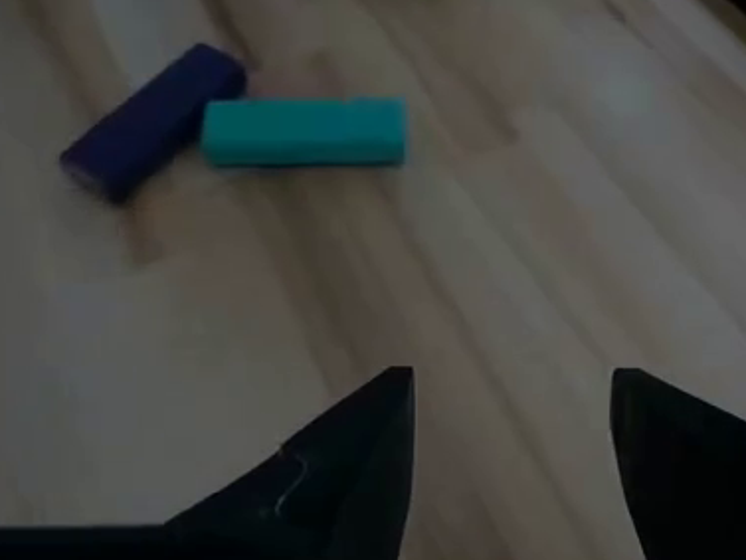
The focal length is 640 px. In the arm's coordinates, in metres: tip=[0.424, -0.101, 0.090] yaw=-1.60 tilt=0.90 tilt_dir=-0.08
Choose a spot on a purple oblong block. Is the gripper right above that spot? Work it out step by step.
Purple oblong block: at (153, 127)
Going straight down, the gripper lands at: (464, 514)
Offset right in the image ≈ -0.118 m
Offset up in the image ≈ 0.132 m
Image right, in the arm's axes = (cos(yaw), sin(yaw)) = (cos(-1.60), sin(-1.60)) = (-0.029, -1.000)
Image up, in the arm's axes = (-sin(yaw), cos(yaw)) = (1.000, -0.029)
Move = offset right × image right + offset up × image up = -0.118 × (-0.029, -1.000) + 0.132 × (1.000, -0.029) = (0.135, 0.114) m
Goal = tip + move = (0.424, -0.101) + (0.135, 0.114) = (0.559, 0.013) m
Length of the move = √(0.135² + 0.114²) = 0.177 m
Lined up (within 0.02 m)? 0.177 ≥ 0.02, so no
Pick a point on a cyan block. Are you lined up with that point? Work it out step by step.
Cyan block: at (272, 131)
Going straight down, the gripper lands at: (464, 514)
Offset right in the image ≈ -0.074 m
Offset up in the image ≈ 0.133 m
Image right, in the arm's axes = (cos(yaw), sin(yaw)) = (cos(-1.60), sin(-1.60)) = (-0.029, -1.000)
Image up, in the arm's axes = (-sin(yaw), cos(yaw)) = (1.000, -0.029)
Move = offset right × image right + offset up × image up = -0.074 × (-0.029, -1.000) + 0.133 × (1.000, -0.029) = (0.135, 0.070) m
Goal = tip + move = (0.424, -0.101) + (0.135, 0.070) = (0.559, -0.031) m
Length of the move = √(0.135² + 0.070²) = 0.152 m
Lined up (within 0.02 m)? 0.152 ≥ 0.02, so no
